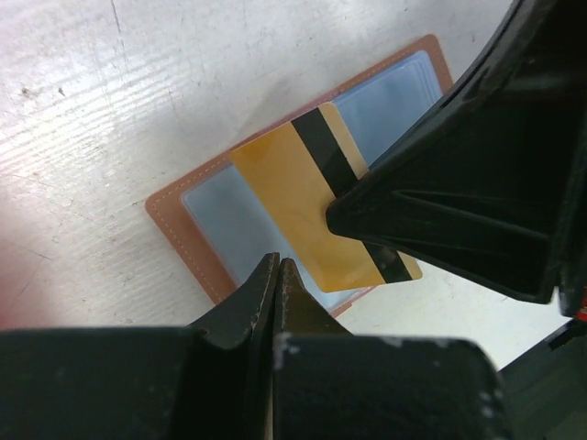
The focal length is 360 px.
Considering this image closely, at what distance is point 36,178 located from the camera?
5.42 inches

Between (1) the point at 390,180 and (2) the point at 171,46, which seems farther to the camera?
(2) the point at 171,46

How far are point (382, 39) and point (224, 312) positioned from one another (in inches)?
5.85

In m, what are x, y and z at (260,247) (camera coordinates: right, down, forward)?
(-0.015, 0.012, 0.175)

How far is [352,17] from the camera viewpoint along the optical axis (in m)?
0.16

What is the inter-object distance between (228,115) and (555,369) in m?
0.31

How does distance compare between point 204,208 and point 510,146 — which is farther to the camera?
point 204,208

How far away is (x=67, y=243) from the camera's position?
0.15m

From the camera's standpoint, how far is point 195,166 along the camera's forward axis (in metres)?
0.16

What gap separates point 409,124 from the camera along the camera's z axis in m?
0.18

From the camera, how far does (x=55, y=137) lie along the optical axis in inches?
5.38

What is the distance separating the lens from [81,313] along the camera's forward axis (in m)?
0.15

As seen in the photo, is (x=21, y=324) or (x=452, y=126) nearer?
(x=452, y=126)

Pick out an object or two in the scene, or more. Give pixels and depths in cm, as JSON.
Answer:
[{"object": "gold credit card", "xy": [293, 196], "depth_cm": 15.1}]

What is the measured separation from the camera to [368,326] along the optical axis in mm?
208

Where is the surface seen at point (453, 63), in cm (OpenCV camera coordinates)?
(8.4, -8.3, 18.5)

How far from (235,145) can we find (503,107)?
0.11 metres

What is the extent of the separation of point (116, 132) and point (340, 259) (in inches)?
4.26
